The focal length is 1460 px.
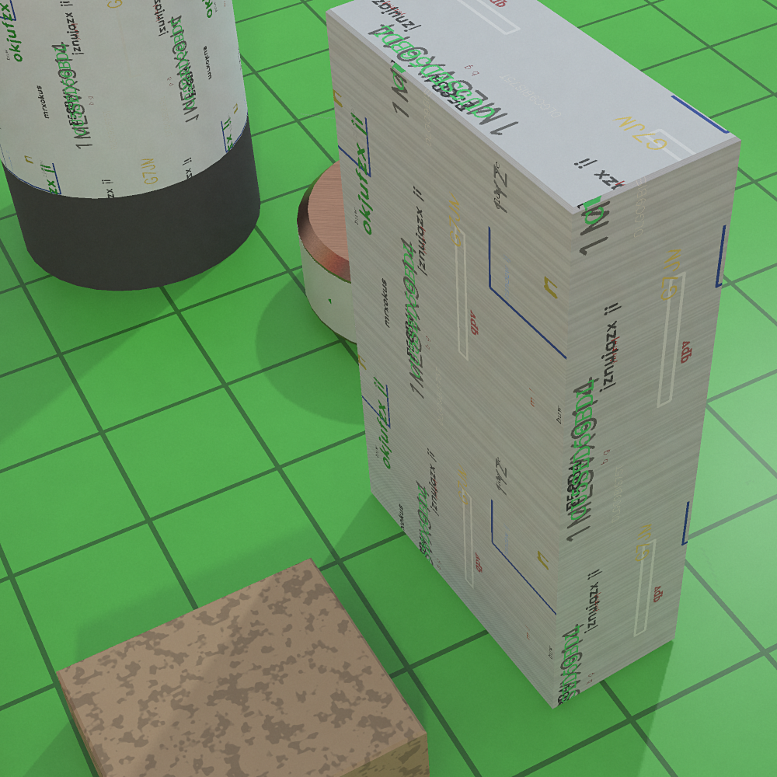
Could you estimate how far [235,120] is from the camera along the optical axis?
0.496 metres

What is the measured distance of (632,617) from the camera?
0.369 meters

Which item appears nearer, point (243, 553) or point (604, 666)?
point (604, 666)

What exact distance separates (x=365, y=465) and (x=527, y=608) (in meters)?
0.095

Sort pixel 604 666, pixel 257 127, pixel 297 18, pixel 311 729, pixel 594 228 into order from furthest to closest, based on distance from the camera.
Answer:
pixel 297 18
pixel 257 127
pixel 604 666
pixel 311 729
pixel 594 228

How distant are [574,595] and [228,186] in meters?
0.221

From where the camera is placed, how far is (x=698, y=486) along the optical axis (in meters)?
0.428

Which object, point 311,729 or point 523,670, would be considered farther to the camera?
point 523,670

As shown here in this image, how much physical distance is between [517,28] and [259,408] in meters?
0.185

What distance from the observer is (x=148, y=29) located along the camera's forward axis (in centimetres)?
44.5

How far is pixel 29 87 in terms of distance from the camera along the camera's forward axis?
45.5cm

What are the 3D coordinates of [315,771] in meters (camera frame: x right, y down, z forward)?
(-0.017, 0.090, 0.342)

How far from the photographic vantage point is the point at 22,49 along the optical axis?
0.445 m

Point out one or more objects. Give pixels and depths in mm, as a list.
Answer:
- box [531,316]: 296 mm

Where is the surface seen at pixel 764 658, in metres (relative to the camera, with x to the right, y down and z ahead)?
(0.099, 0.071, 0.384)

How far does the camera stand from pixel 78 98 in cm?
45.4

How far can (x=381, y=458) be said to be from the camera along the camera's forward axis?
413 mm

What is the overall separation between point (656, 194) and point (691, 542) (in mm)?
164
